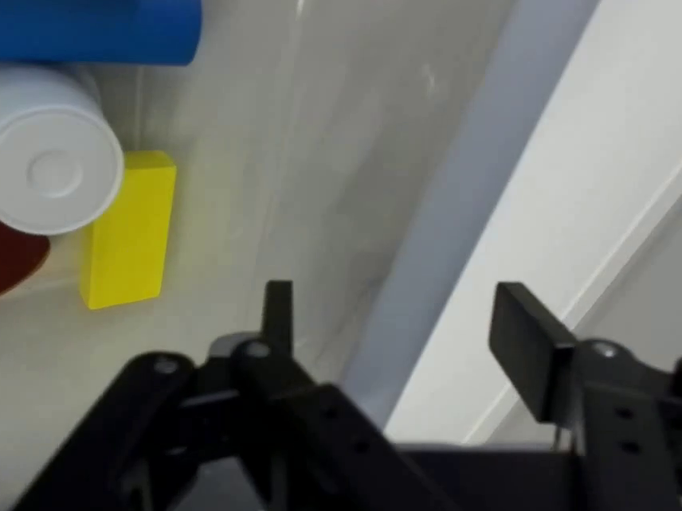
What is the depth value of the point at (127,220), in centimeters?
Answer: About 19.8 cm.
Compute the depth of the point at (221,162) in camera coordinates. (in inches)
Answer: It's 9.1 in away.
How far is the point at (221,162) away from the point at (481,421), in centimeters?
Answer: 19.7 cm or so.
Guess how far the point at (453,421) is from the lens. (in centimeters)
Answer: It's 32.4 cm away.
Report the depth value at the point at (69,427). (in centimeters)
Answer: The depth is 26.9 cm.
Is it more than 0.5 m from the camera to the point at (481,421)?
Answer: No.
